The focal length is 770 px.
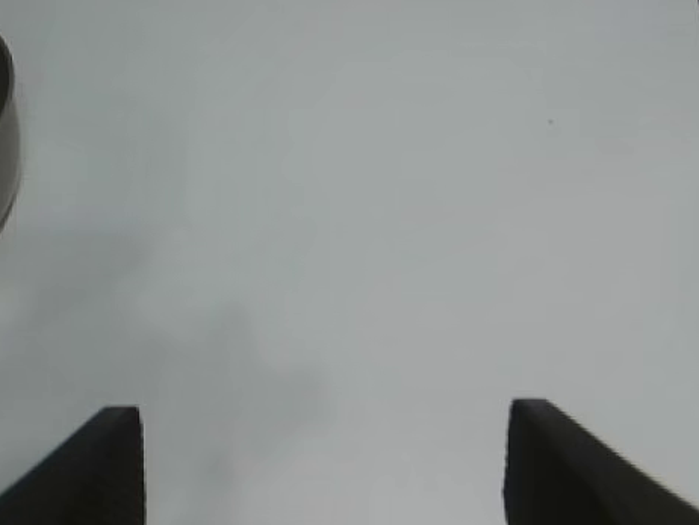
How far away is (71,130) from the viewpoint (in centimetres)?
50.1

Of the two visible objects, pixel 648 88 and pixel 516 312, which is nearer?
pixel 516 312

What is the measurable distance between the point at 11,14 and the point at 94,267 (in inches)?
11.00

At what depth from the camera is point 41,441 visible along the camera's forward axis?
1.167ft

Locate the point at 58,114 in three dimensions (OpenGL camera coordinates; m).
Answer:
(-0.195, 0.099, -0.512)

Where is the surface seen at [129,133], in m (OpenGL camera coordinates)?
(-0.144, 0.084, -0.501)

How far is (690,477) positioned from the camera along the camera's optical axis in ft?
1.180

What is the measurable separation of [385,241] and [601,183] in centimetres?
14.1

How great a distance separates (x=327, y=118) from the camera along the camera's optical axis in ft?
1.701

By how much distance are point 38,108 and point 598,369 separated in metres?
0.387

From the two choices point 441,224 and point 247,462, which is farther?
point 441,224

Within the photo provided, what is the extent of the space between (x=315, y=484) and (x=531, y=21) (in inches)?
16.05

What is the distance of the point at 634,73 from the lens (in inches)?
21.96

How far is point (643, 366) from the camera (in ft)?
1.304

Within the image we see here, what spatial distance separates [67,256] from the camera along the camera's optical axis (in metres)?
0.430

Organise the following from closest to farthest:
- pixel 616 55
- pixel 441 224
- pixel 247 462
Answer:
pixel 247 462 < pixel 441 224 < pixel 616 55

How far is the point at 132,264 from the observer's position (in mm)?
429

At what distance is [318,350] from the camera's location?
1.300ft

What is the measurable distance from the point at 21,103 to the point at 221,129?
0.458ft

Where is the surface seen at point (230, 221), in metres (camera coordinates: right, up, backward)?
(-0.070, 0.024, -0.454)

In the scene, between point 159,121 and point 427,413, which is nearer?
point 427,413

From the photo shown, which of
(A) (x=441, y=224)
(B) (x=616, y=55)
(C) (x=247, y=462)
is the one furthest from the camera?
(B) (x=616, y=55)

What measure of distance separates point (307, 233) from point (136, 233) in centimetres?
9.9
